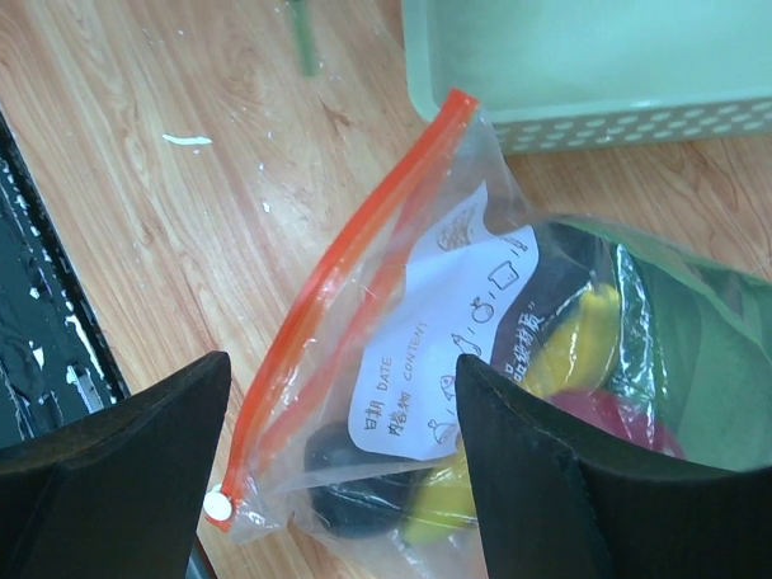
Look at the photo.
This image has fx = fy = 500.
Operator: In a selfie-style mirrored version of this photo, is the yellow banana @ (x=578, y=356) on the right side?
Robot: no
Operator: With columns numbered from the right edge, is the column shift that would bring the yellow banana to the centre negative or positive?
Robot: positive
